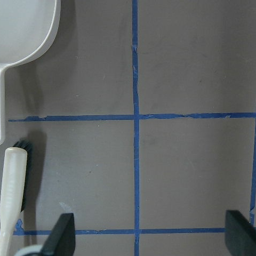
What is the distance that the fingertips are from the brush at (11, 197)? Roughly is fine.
About 37 centimetres.
